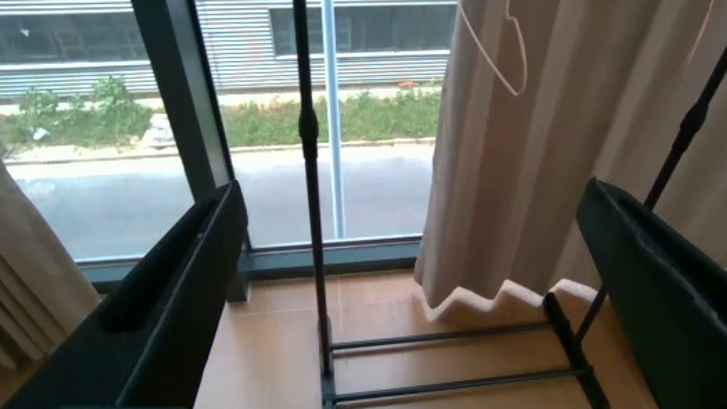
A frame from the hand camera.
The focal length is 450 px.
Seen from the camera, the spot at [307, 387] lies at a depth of 1.27 meters.
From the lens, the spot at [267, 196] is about 1.46 meters away.
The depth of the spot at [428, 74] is 1.24 meters.
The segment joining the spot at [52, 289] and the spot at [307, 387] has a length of 0.73 meters.
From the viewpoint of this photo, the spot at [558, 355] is 1.35 meters away.
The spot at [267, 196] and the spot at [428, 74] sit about 0.63 meters from each other.
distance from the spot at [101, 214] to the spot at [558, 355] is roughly 1.48 meters
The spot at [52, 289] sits 1.22 meters from the camera.
